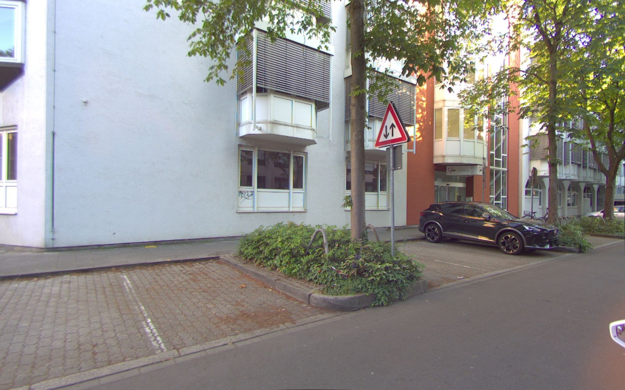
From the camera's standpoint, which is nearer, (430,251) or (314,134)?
(430,251)

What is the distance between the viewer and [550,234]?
9.72m

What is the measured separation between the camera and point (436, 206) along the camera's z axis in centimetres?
1218

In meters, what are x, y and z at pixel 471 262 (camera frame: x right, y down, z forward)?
(3.93, 1.58, 8.06)

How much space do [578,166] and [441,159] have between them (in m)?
21.6

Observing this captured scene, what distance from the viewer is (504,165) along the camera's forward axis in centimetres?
2286

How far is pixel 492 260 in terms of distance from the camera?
27.6 ft

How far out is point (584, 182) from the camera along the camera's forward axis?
33.5m

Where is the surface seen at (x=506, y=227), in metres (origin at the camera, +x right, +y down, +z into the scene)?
(6.11, 0.93, 10.22)

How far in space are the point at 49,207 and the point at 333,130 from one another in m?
9.20

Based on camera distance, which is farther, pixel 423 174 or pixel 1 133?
pixel 423 174

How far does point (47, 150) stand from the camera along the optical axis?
25.0ft

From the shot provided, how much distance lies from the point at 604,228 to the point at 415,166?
9.33 meters

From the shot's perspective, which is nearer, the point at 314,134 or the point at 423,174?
the point at 314,134

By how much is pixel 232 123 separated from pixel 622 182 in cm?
5545

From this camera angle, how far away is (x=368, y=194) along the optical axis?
1427cm

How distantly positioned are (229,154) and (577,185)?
36410 mm

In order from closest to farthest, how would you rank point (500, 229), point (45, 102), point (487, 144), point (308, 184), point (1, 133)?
point (45, 102) < point (1, 133) < point (500, 229) < point (308, 184) < point (487, 144)

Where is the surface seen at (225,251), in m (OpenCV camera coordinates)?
(-2.26, 1.30, 8.11)

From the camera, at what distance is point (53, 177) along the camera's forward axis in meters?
7.68

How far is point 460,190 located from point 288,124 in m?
14.7

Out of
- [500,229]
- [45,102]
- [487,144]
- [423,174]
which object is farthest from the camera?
[487,144]

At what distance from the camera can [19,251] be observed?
758 centimetres
